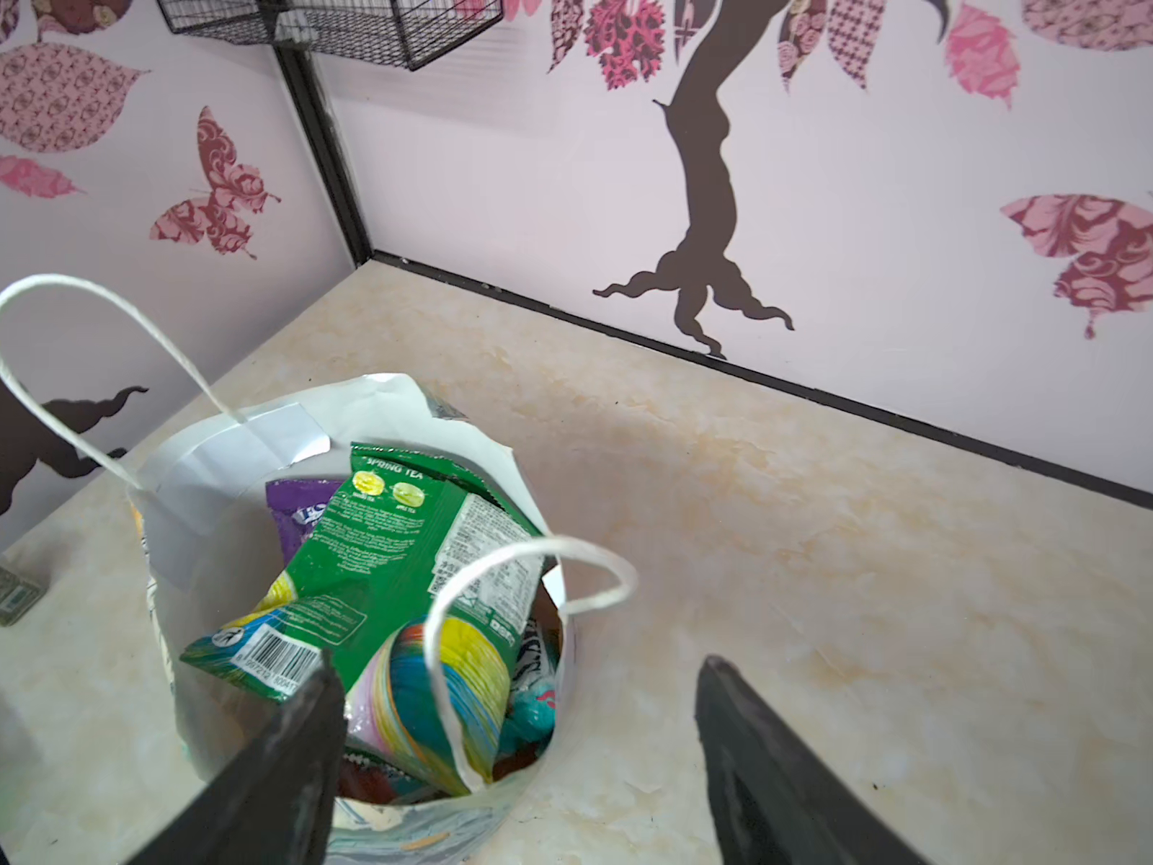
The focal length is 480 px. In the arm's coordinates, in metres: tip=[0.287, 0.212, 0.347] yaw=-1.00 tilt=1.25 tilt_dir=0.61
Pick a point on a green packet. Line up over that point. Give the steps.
Green packet: pixel (392, 553)
Going straight down, the gripper lands at: (572, 855)
Error right in the picture ≈ -0.072 m
Error up in the picture ≈ 0.090 m
Picture right, in the arm's axes = (cos(yaw), sin(yaw)) = (cos(-1.00), sin(-1.00)) = (0.540, -0.841)
Picture up, in the arm's axes = (-sin(yaw), cos(yaw)) = (0.841, 0.540)
Move = error right × picture right + error up × picture up = -0.072 × (0.540, -0.841) + 0.090 × (0.841, 0.540) = (0.037, 0.109) m
New position = tip + move = (0.287, 0.212) + (0.037, 0.109) = (0.324, 0.321) m
Length of the move = √(0.037² + 0.109²) = 0.115 m
Already lined up (within 0.02 m)? 0.115 ≥ 0.02, so no
